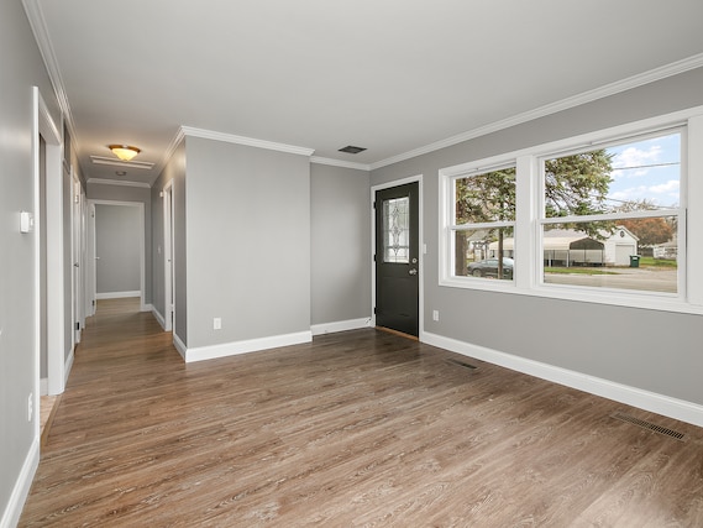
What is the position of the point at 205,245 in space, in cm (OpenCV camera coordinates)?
(-161, -20, 416)

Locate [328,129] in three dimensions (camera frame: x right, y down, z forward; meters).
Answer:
(-0.25, -1.46, 4.07)

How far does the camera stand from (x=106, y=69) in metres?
2.75

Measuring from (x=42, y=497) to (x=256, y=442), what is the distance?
3.50 feet

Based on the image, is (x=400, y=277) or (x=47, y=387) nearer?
(x=47, y=387)

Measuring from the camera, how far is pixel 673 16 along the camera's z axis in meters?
2.11

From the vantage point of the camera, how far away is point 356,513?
5.77ft

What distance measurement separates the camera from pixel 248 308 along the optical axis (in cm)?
445

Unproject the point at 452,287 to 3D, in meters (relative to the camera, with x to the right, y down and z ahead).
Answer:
(1.21, 0.28, 4.48)

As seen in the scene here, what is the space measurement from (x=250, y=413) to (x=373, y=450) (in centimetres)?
104

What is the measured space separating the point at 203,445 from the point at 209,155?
9.92 feet

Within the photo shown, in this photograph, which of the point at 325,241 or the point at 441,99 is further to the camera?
the point at 325,241

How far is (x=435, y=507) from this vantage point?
1.80 meters

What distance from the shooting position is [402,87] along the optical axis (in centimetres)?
305

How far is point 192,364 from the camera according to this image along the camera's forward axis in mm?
3995

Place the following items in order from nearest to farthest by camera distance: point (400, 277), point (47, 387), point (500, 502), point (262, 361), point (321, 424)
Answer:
1. point (500, 502)
2. point (321, 424)
3. point (47, 387)
4. point (262, 361)
5. point (400, 277)

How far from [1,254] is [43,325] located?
1.93 m

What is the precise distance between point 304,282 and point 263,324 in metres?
0.74

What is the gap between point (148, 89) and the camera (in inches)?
121

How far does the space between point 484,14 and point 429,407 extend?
2.64 metres

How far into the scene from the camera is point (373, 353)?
440 cm

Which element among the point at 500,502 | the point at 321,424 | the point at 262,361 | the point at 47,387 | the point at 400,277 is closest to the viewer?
the point at 500,502

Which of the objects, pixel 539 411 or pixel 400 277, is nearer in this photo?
pixel 539 411
